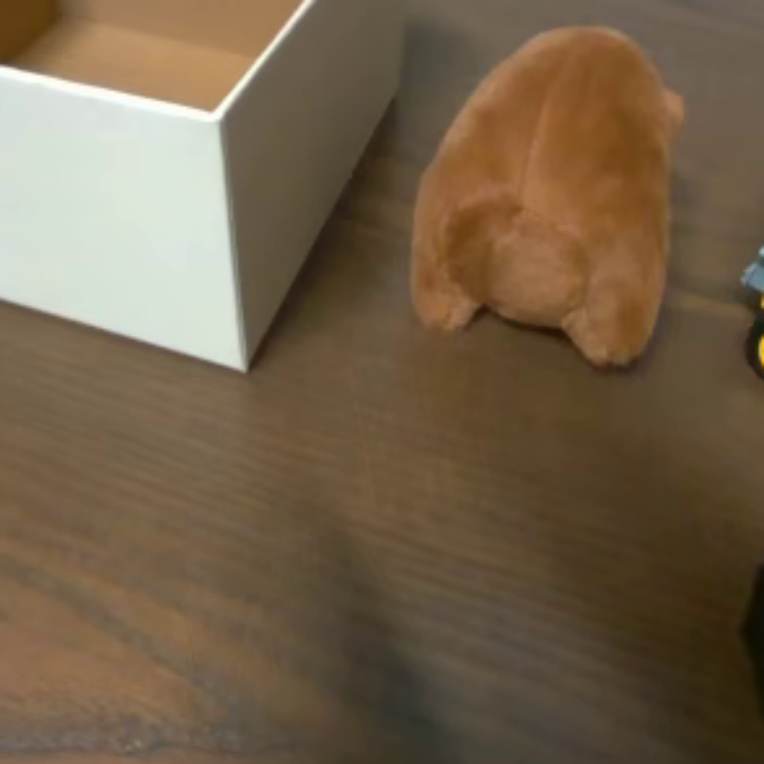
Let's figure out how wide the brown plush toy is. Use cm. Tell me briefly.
A grasp on the brown plush toy requires a jaw opening of about 7.5 cm.
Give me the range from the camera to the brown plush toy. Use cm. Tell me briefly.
The camera sees the brown plush toy at a depth of 25.7 cm.
